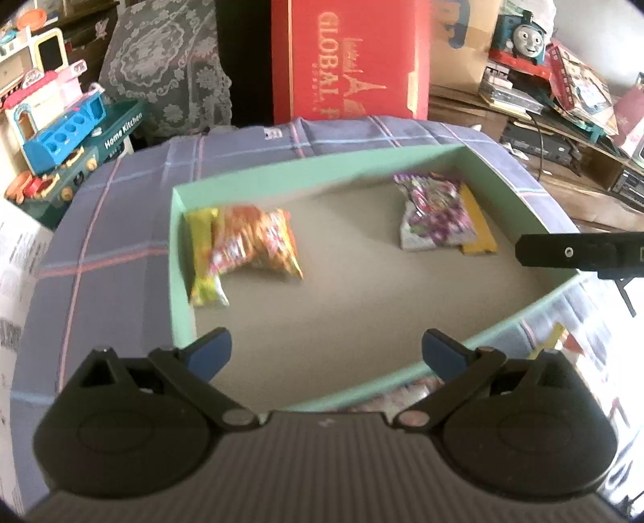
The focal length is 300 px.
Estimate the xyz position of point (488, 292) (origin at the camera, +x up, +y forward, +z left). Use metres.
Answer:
(-0.036, 0.286, -0.174)

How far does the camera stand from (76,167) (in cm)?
49.1

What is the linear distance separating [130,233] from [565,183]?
124.0 cm

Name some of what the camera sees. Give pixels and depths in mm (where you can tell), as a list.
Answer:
- yellow-green snack packet [203,257]: 255 mm
- red gift box [350,60]: 519 mm
- table [100,225]: 322 mm
- toy train [523,36]
- purple snack packet [433,213]: 320 mm
- shallow green-walled tray [176,250]: 247 mm

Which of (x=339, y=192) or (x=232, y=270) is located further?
(x=339, y=192)

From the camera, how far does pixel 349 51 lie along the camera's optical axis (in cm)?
50.7

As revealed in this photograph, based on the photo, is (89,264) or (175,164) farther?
(175,164)

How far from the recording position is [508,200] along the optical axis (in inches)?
12.64

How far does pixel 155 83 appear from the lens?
711 mm

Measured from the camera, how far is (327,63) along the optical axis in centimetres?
51.8

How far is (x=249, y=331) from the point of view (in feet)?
0.817

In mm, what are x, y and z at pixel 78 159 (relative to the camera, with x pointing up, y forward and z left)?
(241, 509, 595)

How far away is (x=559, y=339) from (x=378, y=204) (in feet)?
0.844

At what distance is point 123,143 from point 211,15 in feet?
1.549

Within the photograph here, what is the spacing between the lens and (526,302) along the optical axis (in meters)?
0.279

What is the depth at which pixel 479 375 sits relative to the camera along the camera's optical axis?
74 mm

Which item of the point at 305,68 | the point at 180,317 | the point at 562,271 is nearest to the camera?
the point at 180,317

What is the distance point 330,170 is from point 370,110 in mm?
342
